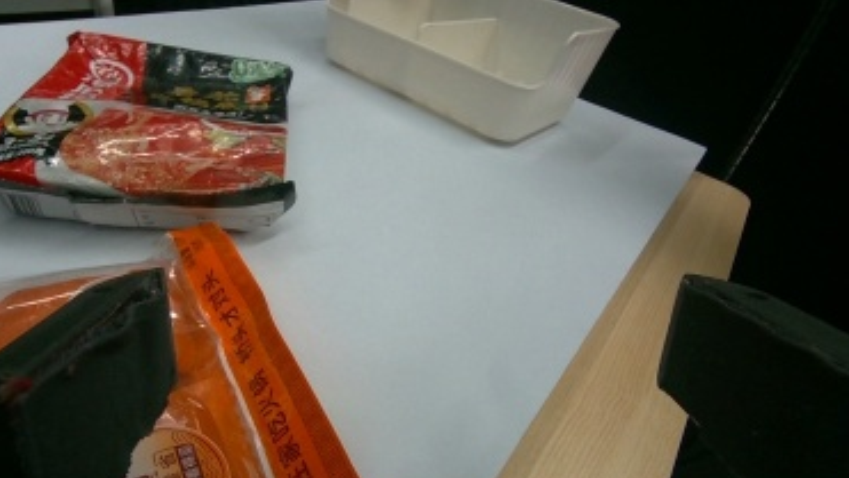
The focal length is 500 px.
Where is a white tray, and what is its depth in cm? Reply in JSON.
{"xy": [481, 106], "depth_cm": 39.2}
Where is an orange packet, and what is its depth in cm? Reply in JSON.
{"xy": [255, 376], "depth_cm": 17.0}
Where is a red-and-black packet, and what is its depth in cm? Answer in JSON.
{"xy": [138, 126], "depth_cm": 25.2}
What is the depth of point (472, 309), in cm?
24.6
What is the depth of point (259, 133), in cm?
28.3
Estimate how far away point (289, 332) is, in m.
0.213
